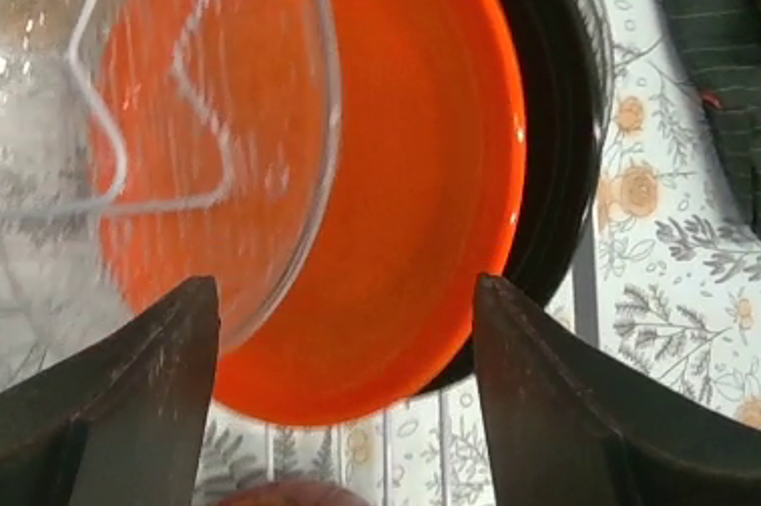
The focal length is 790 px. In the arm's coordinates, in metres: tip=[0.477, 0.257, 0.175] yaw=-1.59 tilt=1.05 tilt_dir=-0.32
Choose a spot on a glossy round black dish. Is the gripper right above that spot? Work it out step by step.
Glossy round black dish: pixel (545, 19)
Going straight down, the gripper lands at: (240, 288)
Gap right in the image ≈ 0.056 m
Gap up in the image ≈ 0.064 m
Image right, in the arm's axes = (cos(yaw), sin(yaw)) = (cos(-1.59), sin(-1.59)) = (-0.019, -1.000)
Image up, in the arm's axes = (-sin(yaw), cos(yaw)) = (1.000, -0.019)
Move = gap right × image right + gap up × image up = 0.056 × (-0.019, -1.000) + 0.064 × (1.000, -0.019) = (0.063, -0.057) m
New position = tip + move = (0.477, 0.257) + (0.063, -0.057) = (0.540, 0.200) m
Length of the move = √(0.063² + (-0.057)²) = 0.085 m
Lined up (within 0.02 m)? 0.085 ≥ 0.02, so no
